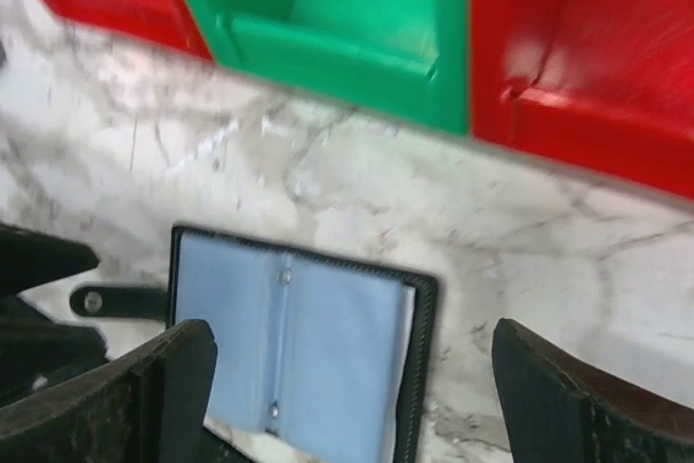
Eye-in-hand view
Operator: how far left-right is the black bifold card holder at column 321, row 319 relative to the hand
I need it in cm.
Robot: left 1.8cm
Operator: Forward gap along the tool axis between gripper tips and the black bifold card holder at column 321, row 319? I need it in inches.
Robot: about 2.5in
